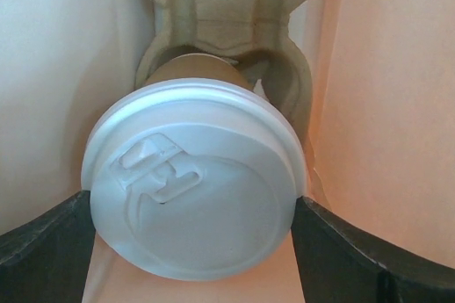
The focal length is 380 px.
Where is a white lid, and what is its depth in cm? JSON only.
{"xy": [193, 175], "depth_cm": 13.6}
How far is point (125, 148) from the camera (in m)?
0.13
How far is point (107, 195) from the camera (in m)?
0.14
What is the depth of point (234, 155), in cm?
13.0
